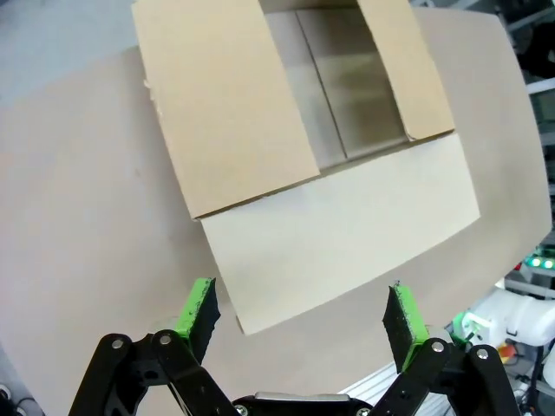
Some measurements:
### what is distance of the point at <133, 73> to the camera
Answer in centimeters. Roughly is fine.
36 centimeters, roughly.

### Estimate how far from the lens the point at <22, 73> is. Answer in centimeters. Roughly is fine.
About 33 centimeters from the camera.

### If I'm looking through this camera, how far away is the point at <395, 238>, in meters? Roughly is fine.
Around 0.35 meters.

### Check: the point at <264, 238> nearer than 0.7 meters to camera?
Yes

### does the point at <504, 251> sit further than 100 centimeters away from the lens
No

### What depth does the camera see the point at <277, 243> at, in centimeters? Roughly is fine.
The camera is 31 centimeters from the point at <277, 243>.

